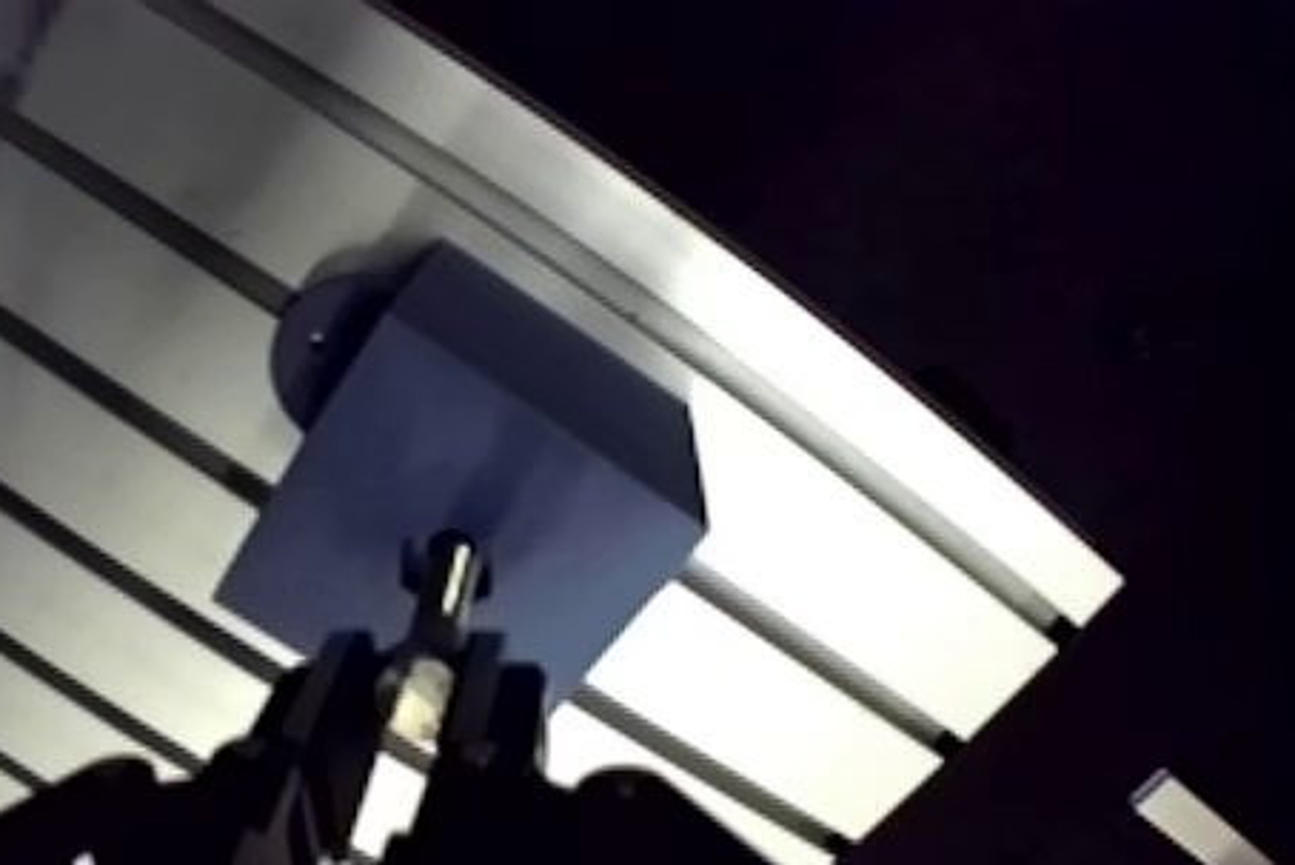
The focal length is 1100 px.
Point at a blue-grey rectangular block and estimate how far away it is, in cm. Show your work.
Location: (494, 435)
Edges: (319, 414), (635, 613)
Size in the image = √((635 − 319)² + (613 − 414)²) = 373 px
Physical size ≈ 7.3 cm
Distance = focal length × physical size ÷ size in the image = 1100 × 7.3 ÷ 373 = 21.5 cm
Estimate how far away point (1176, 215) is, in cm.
110.5
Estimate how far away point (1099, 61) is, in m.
1.02
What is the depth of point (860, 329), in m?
1.19
